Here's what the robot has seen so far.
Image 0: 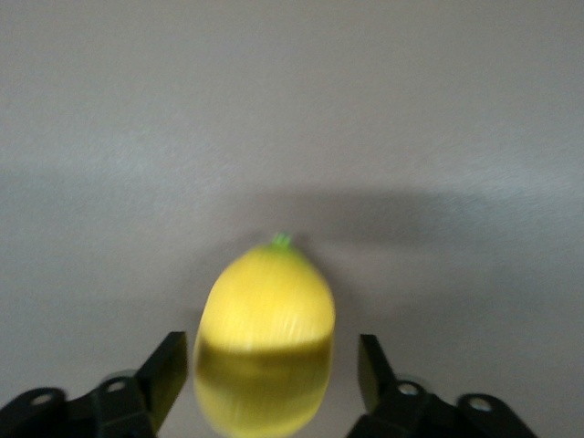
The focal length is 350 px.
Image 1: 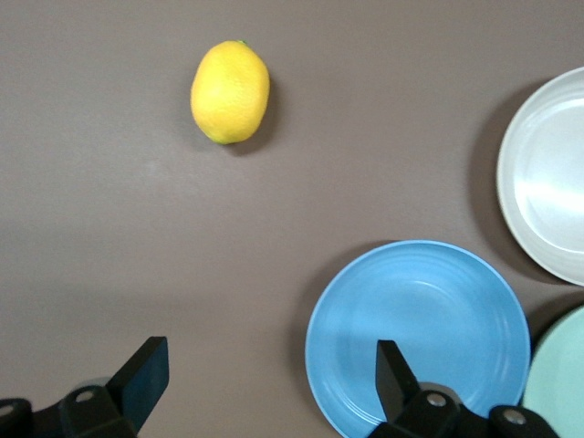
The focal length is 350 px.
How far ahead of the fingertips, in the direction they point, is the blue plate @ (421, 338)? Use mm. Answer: Approximately 158 mm.
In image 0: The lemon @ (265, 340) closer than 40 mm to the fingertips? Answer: Yes.
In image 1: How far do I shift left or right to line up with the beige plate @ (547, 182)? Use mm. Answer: My estimate is 242 mm to the right.
